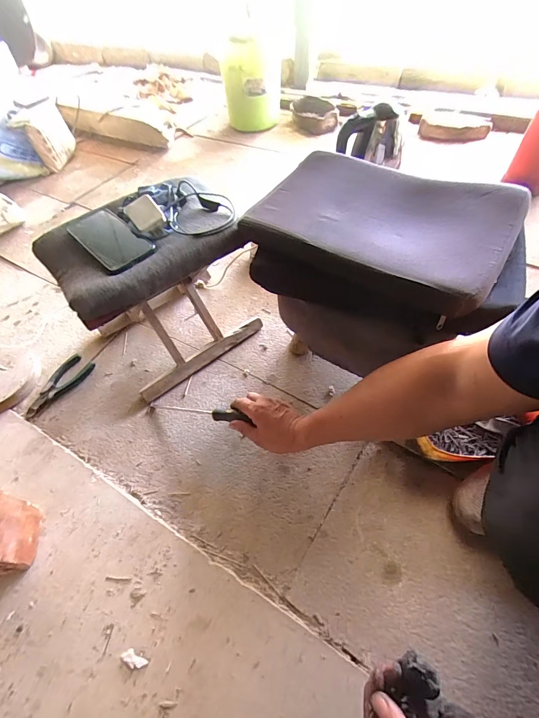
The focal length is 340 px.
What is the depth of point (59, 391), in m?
0.70
